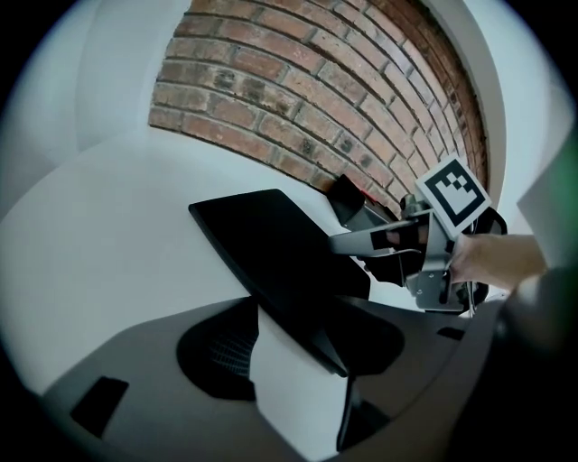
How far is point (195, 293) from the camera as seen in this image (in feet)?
0.285

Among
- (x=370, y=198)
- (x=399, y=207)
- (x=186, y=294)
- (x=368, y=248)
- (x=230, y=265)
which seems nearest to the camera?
(x=186, y=294)

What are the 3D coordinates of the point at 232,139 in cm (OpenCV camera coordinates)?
(-13.7, -21.2, 27.5)

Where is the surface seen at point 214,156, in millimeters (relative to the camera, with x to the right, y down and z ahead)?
(-155, -148, 239)

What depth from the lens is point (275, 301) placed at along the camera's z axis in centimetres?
11.8

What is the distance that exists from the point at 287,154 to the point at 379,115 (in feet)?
0.866

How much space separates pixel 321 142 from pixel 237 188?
23.8 centimetres

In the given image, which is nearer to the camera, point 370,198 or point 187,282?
point 187,282

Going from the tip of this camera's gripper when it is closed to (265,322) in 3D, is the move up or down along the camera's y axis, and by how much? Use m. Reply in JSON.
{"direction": "down", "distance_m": 0.024}

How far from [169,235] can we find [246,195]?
0.110m

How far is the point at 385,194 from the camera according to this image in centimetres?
41.6

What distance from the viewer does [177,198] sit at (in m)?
0.133

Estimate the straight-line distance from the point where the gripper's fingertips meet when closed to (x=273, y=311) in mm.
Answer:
31

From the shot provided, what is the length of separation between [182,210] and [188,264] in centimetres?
6.7

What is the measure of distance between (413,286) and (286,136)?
1.183 ft

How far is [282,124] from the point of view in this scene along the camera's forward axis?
267mm

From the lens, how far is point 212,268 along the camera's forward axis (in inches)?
4.25

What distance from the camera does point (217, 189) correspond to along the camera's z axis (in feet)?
0.588

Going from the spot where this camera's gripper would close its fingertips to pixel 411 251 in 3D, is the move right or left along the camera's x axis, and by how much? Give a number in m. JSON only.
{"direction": "right", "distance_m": 0.120}

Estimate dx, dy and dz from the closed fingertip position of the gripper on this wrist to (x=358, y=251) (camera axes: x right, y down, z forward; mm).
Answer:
(71, -28, 38)

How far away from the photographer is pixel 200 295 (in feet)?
0.288

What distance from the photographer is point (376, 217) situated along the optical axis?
0.938 feet

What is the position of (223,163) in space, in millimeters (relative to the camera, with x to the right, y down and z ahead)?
(-130, -127, 235)

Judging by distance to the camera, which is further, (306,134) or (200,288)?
(306,134)

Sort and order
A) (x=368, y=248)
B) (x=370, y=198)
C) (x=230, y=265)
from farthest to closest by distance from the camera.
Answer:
(x=370, y=198), (x=368, y=248), (x=230, y=265)

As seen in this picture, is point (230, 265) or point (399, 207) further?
point (399, 207)

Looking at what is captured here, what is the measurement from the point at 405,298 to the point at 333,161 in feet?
1.264
